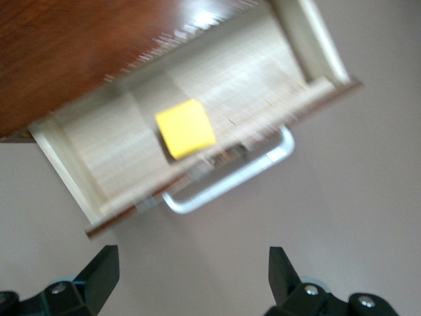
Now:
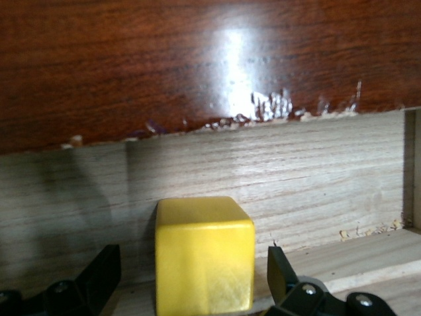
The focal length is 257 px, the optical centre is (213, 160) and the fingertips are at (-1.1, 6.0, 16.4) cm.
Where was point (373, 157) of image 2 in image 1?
[266, 51]
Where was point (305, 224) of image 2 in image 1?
[247, 107]
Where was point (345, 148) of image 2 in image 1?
[247, 53]
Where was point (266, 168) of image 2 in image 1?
[203, 83]
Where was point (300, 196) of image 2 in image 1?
[235, 91]
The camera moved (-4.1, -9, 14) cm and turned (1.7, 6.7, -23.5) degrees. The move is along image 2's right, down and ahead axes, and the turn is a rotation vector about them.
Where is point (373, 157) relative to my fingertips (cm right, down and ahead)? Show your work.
Match in image 1: (266, 51)
Lens distortion: small
With the camera's turn undone = (266, 51) rotated by (-1.7, -6.7, 23.5) degrees = (272, 85)
Disparity in x = 272 - 373 = -101 px
Pixels from centre = 272 - 213 = 59 px
Depth = (focal length * move right - pixels from centre * move ahead) / disparity = (257 * (-4.1) - 59 * 14) / (-101) = (-1053.7 - 826) / (-101) = -1879.7 / (-101) = 18.6 cm
Right of the camera = (x - centre x) * depth / focal length = (373 - 213) * 18.6 / 257 = 11.6 cm
Down from the camera = (y - centre y) * depth / focal length = (157 - 160) * 18.6 / 257 = -0.2 cm
Offset = (right, down, depth) - fingertips = (11.6, -0.2, 18.6) - (-1.1, 6.0, 16.4) = (12.7, -6.2, 2.2) cm
Would the fingertips close on that exact spot? no
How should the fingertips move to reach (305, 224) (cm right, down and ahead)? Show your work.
Match in image 1: (247, 107)
Lens distortion: small
With the camera's turn undone = (247, 107) rotated by (-1.7, -6.7, 23.5) degrees = (234, 127)
Disparity in y = 127 - 224 = -97 px
Pixels from centre = 127 - 160 = -33 px
Depth = (focal length * move down - pixels from centre * move ahead) / disparity = (257 * (-9) - (-33) * 14) / (-97) = (-2313 - (-462)) / (-97) = -1851 / (-97) = 19.1 cm
Right of the camera: about 6.9 cm
Down from the camera: about 4.9 cm
Offset = (right, down, depth) - fingertips = (6.9, 4.9, 19.1) - (-1.1, 6.0, 16.4) = (8.0, -1.1, 2.7) cm
Would the fingertips close on that exact spot? no
